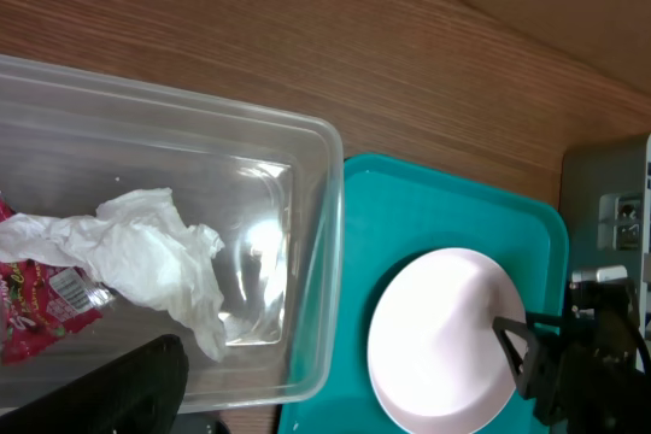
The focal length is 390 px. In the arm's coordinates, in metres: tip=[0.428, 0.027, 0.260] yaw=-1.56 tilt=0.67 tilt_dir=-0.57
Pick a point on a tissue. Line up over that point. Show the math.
Tissue: at (145, 253)
Spot straight below the gripper: (252, 282)
Gap right in the image ≈ -0.076 m
Gap up in the image ≈ 0.024 m
Image right, in the arm's axes = (cos(yaw), sin(yaw)) = (cos(-1.56), sin(-1.56)) = (0.011, -1.000)
Image up, in the arm's axes = (-sin(yaw), cos(yaw)) = (1.000, 0.011)
Move = gap right × image right + gap up × image up = -0.076 × (0.011, -1.000) + 0.024 × (1.000, 0.011) = (0.023, 0.076) m
New position = tip + move = (0.428, 0.027) + (0.023, 0.076) = (0.451, 0.103) m
Length of the move = √(0.023² + 0.076²) = 0.079 m
Lined up before the move (within 0.02 m)? 0.079 ≥ 0.02, so no
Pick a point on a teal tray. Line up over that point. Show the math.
Teal tray: at (417, 210)
Spot straight below the gripper: (252, 282)
Gap right in the image ≈ 0.162 m
Gap up in the image ≈ 0.071 m
Image right, in the arm's axes = (cos(yaw), sin(yaw)) = (cos(-1.56), sin(-1.56)) = (0.011, -1.000)
Image up, in the arm's axes = (-sin(yaw), cos(yaw)) = (1.000, 0.011)
Move = gap right × image right + gap up × image up = 0.162 × (0.011, -1.000) + 0.071 × (1.000, 0.011) = (0.073, -0.161) m
New position = tip + move = (0.428, 0.027) + (0.073, -0.161) = (0.501, -0.134) m
Length of the move = √(0.073² + (-0.161)²) = 0.177 m
Lined up before the move (within 0.02 m)? 0.177 ≥ 0.02, so no
